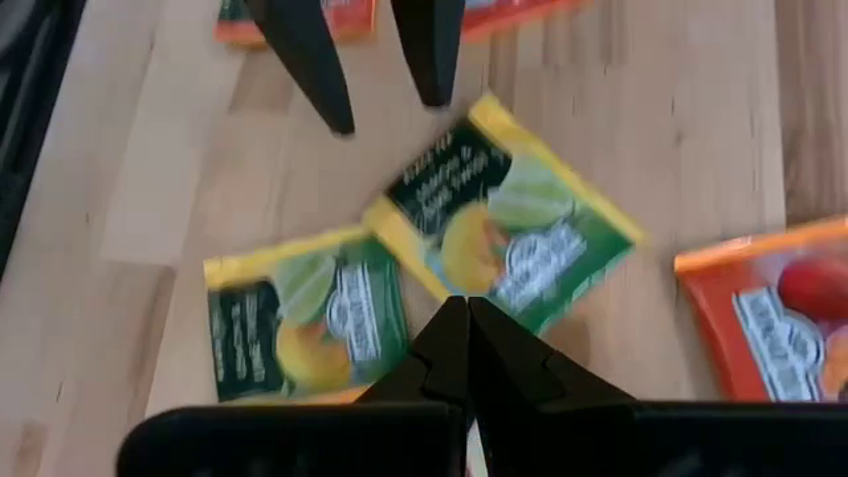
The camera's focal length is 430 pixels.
farther from camera (the orange-red tea packet at (763, 282) vs the green-yellow packet at (308, 322)):
The green-yellow packet
the yellow-green packet at (490, 219) - width:
7.5 cm
point-to-point distance the green-yellow packet at (308, 322)–the orange-red tea packet at (763, 282):
14.8 cm
